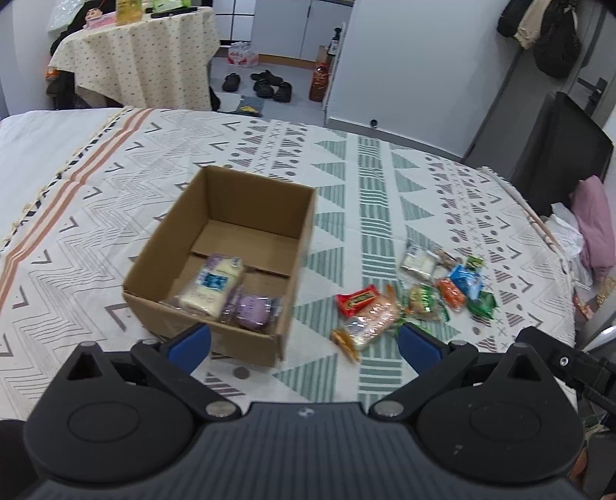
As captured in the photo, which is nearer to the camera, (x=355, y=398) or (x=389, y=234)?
(x=355, y=398)

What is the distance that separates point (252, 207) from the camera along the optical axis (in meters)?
0.38

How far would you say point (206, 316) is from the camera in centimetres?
25.2

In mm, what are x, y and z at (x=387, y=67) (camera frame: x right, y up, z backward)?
(440, 1022, -1259)

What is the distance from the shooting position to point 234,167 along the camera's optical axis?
52.1 centimetres

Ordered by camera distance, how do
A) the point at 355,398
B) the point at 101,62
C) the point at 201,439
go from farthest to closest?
1. the point at 101,62
2. the point at 355,398
3. the point at 201,439

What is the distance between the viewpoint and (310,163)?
556 millimetres

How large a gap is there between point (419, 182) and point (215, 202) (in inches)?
17.03

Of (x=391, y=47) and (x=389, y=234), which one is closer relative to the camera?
(x=389, y=234)

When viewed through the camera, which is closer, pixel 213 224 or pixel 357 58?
pixel 213 224

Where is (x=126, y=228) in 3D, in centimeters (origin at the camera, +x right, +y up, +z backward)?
(-27.4, 4.3, -37.7)

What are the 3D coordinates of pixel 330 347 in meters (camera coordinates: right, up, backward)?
(0.030, -0.107, -0.326)

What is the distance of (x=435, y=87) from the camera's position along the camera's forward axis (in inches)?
50.47

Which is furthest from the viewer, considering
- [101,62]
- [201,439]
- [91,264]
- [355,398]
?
[101,62]

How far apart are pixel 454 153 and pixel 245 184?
1.71m

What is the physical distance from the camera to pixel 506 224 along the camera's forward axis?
0.54 m

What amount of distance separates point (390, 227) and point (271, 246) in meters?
0.21

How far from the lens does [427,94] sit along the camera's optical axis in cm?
133.1

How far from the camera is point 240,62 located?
6.633ft

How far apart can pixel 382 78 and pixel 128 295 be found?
5.258 feet

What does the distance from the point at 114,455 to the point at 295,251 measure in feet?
1.17

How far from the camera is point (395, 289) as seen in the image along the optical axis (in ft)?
1.29

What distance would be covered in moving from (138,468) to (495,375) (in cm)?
9.0
